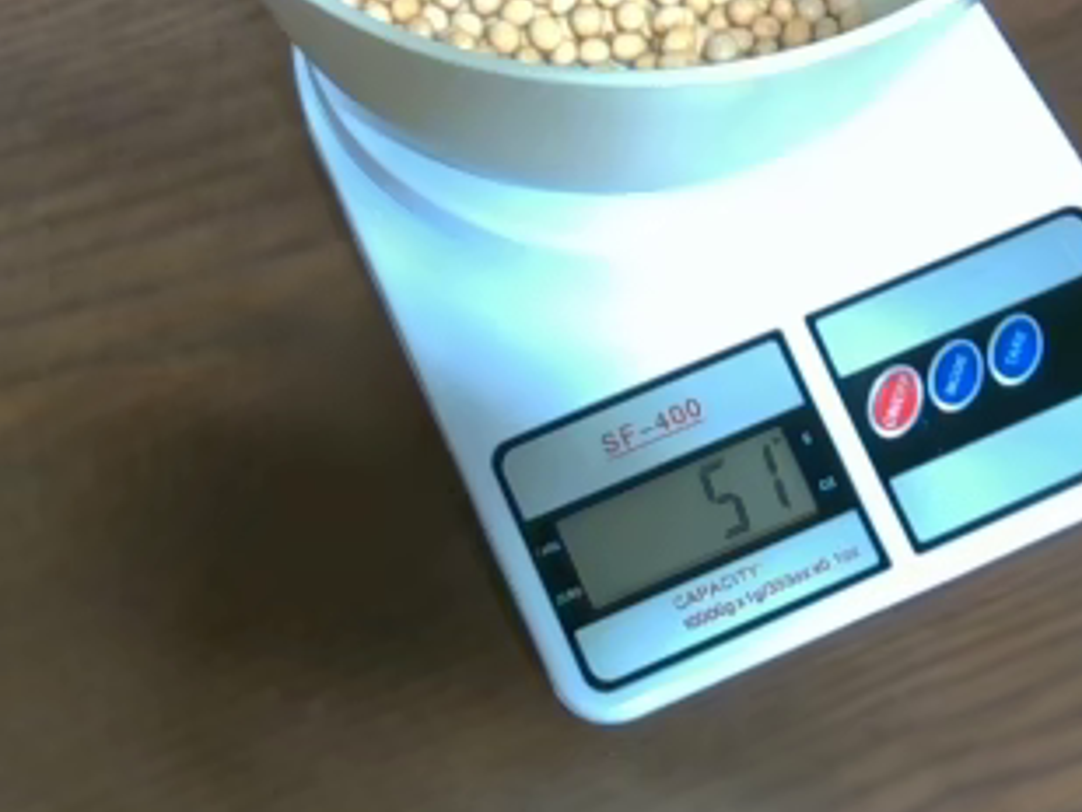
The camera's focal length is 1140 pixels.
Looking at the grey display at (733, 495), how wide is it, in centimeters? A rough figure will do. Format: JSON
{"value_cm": 2}

